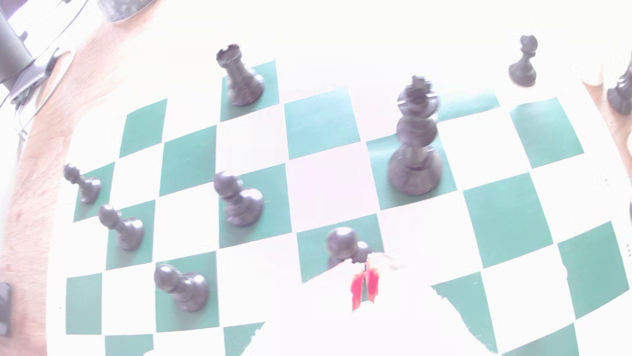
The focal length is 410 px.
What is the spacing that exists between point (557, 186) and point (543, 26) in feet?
0.39

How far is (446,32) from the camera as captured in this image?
0.22 metres

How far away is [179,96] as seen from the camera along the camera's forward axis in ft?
0.78

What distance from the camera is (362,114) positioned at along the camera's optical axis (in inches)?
8.01

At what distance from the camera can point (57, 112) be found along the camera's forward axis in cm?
27.9

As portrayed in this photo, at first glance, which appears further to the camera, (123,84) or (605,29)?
(123,84)

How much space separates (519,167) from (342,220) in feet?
0.29

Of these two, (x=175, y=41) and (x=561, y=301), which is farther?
(x=175, y=41)

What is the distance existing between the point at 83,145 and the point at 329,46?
188 mm

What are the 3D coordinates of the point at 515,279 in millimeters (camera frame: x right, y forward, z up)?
(76, 149, -39)

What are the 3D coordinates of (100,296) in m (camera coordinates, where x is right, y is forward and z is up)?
(-0.126, 0.180, -0.060)

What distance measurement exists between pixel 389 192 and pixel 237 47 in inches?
4.29

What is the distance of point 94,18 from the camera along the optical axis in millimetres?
357

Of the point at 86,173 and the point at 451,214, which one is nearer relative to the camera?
the point at 451,214

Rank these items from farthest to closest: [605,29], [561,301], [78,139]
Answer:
[78,139] > [605,29] > [561,301]

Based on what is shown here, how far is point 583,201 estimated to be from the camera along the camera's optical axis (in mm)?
158

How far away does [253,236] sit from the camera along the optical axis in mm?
182

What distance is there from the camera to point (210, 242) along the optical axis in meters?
0.18

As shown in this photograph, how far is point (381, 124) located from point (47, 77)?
375 mm

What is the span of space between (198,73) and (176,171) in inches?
2.97

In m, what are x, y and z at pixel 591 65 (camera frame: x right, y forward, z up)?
(0.163, 0.192, 0.076)

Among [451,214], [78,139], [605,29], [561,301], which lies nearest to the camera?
[561,301]

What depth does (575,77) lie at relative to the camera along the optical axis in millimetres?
190
